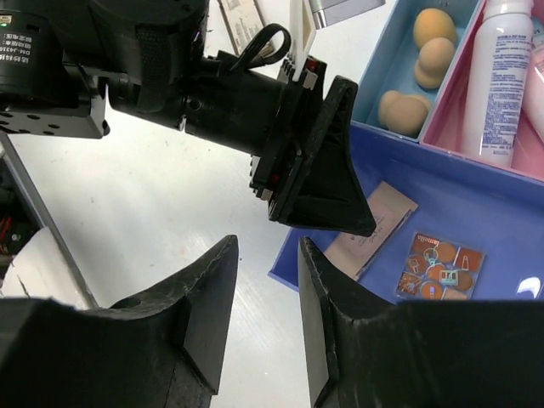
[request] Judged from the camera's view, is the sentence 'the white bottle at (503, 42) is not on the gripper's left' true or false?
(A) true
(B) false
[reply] (A)
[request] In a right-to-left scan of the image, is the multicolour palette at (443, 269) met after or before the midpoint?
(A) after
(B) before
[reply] (B)
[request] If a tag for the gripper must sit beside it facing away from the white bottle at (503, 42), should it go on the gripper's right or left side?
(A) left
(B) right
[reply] (A)
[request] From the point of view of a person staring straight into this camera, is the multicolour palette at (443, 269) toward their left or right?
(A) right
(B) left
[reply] (B)
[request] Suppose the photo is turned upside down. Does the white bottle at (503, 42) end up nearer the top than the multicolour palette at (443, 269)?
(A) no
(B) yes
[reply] (A)
